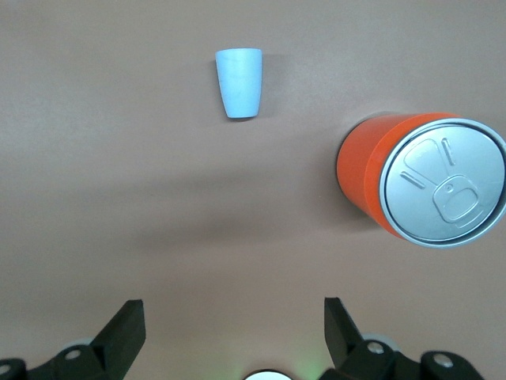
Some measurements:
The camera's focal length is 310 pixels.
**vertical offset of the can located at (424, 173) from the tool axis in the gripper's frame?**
The gripper should go 56mm up.

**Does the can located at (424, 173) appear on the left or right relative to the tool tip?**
It's right for the can located at (424, 173).

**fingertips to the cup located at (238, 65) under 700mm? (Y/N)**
Y

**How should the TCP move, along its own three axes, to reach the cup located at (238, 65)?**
Shift 12mm left, 218mm up and 340mm forward.

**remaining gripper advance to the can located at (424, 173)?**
Close to 217mm.

